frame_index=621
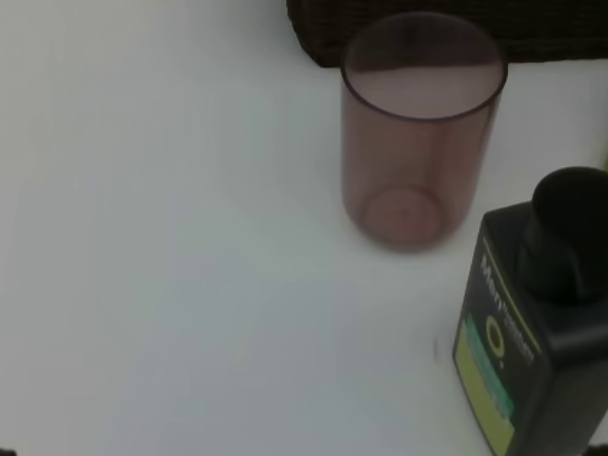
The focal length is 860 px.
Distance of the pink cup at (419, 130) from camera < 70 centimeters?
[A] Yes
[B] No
A
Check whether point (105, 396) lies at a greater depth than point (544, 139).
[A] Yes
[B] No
B
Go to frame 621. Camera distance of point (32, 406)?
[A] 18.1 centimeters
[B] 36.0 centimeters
B
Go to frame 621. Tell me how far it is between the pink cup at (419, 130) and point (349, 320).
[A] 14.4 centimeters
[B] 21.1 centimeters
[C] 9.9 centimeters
C
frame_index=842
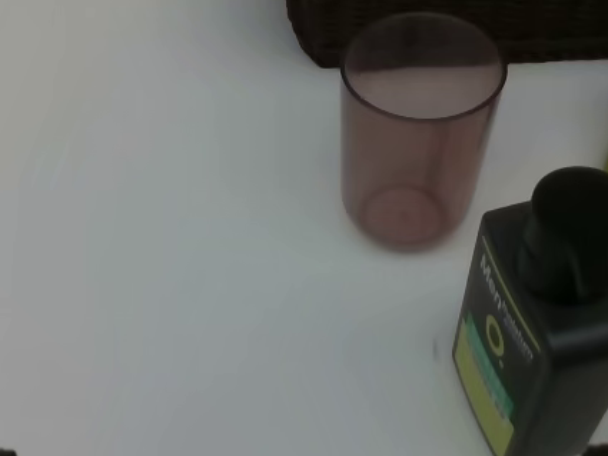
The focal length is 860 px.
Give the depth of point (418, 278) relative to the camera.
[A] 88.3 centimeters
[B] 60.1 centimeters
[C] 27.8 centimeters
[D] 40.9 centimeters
D
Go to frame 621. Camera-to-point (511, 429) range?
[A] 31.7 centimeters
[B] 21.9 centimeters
A
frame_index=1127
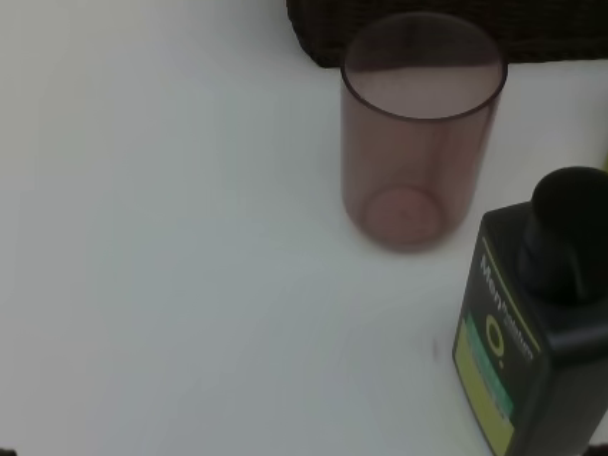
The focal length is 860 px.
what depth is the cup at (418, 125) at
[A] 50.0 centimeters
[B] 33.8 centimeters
B
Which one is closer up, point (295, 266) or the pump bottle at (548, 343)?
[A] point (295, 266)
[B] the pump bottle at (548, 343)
B
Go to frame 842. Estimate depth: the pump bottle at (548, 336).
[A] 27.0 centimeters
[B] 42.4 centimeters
A
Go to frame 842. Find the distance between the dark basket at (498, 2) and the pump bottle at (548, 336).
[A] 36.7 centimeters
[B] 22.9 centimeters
B
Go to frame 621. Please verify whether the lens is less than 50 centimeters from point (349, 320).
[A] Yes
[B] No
A
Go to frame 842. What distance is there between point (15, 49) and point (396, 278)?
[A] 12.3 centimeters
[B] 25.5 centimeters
B
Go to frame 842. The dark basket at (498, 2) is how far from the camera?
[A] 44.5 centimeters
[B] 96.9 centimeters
A
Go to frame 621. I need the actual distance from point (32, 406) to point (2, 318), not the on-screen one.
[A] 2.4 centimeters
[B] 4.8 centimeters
B
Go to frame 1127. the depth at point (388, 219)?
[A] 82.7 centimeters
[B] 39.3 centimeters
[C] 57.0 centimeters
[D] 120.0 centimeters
B
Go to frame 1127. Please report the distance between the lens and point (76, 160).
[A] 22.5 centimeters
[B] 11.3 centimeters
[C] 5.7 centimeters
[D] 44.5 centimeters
D
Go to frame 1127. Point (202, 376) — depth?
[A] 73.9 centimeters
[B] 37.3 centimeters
B
